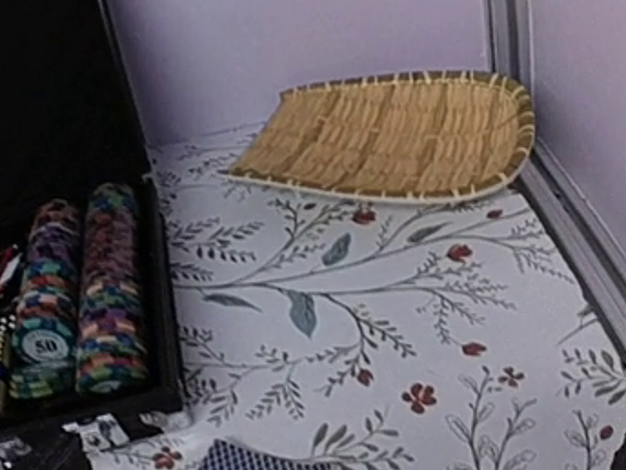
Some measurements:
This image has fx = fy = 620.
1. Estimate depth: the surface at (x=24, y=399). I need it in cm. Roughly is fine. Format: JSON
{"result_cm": 29}
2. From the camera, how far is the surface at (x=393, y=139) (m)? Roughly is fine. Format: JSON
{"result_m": 0.46}
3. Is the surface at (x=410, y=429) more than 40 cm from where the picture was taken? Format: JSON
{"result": false}
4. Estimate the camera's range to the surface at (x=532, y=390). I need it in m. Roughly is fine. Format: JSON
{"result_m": 0.28}
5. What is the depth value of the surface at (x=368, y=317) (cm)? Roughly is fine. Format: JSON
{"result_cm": 34}
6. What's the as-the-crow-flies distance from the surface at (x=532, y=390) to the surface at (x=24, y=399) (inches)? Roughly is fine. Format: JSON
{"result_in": 10}
